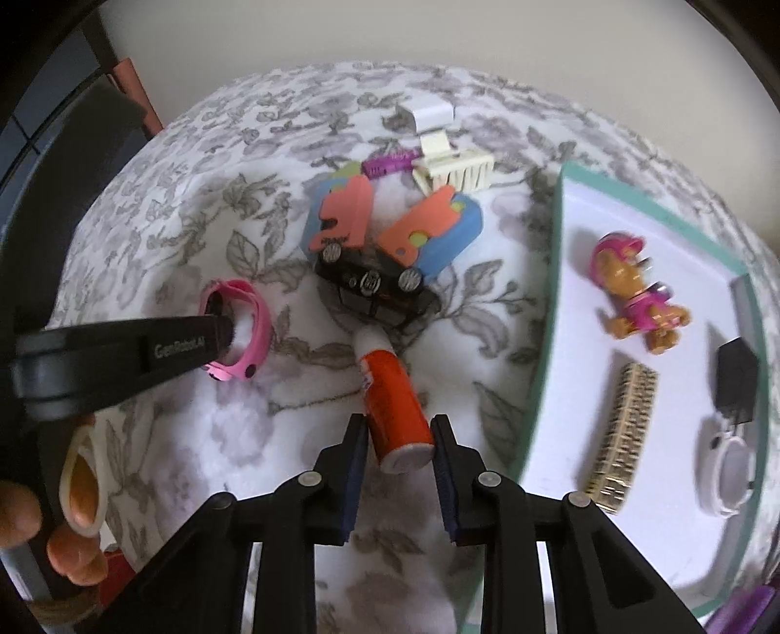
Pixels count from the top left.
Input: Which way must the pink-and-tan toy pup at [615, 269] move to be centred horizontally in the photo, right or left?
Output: Left
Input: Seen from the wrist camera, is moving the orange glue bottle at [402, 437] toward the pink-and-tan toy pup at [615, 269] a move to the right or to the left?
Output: Right
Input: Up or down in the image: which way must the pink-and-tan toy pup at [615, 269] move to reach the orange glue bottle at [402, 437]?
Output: Down
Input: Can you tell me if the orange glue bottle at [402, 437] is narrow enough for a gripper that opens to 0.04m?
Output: Yes
